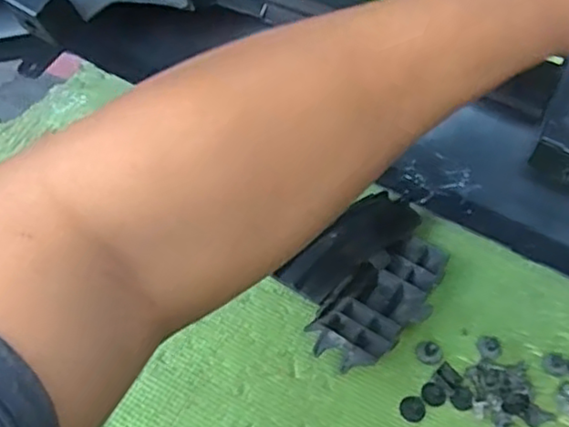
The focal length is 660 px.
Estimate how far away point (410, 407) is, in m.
0.485
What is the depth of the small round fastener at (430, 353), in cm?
51.6
